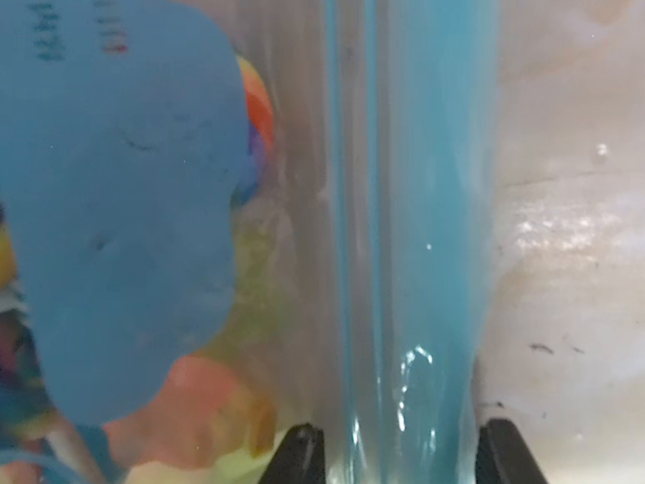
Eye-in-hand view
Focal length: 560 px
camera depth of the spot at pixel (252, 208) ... 90 millimetres
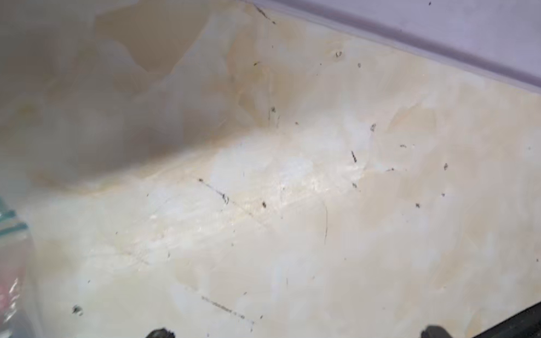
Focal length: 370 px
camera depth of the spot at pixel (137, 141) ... 153 millimetres
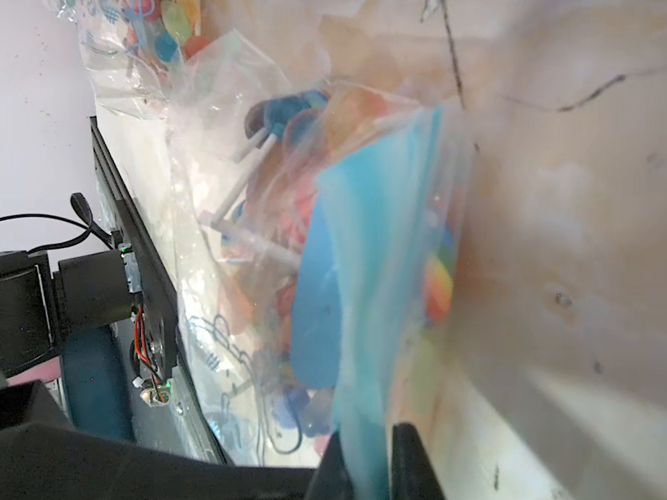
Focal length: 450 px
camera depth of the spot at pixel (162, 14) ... 220 millimetres
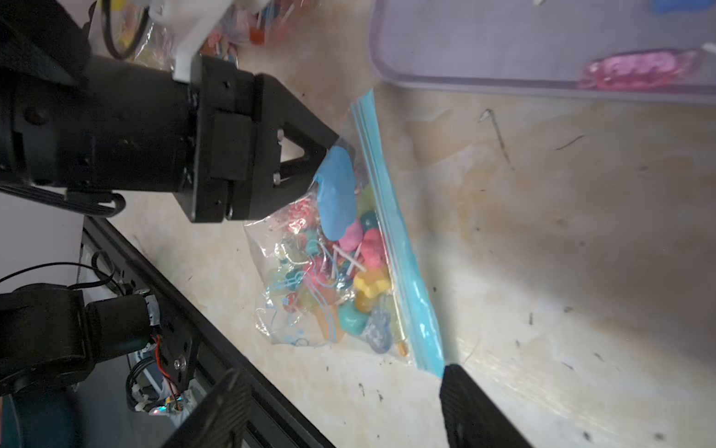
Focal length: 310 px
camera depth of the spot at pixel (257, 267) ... 285 millimetres
